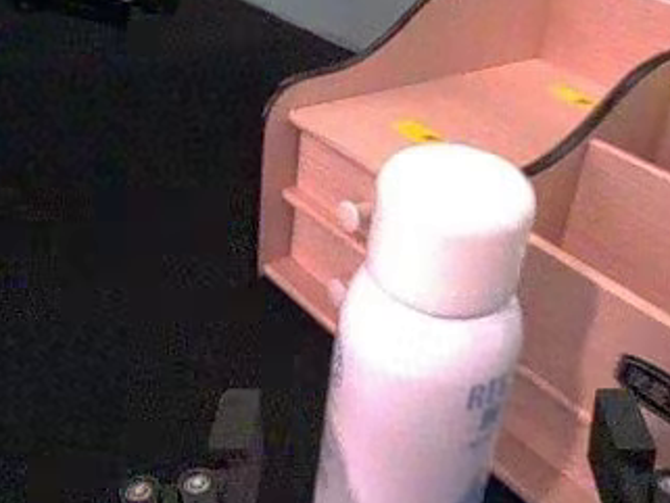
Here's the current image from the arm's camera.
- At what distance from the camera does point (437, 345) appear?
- 180 mm
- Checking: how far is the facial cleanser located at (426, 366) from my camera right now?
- 181 mm
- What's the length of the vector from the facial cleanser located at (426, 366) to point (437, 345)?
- 5 mm
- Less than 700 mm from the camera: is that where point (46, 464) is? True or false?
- True
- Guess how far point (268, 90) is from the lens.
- 580 mm
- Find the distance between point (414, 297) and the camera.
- 179 mm
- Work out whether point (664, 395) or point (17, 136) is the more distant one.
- Point (17, 136)
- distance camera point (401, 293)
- 180 mm
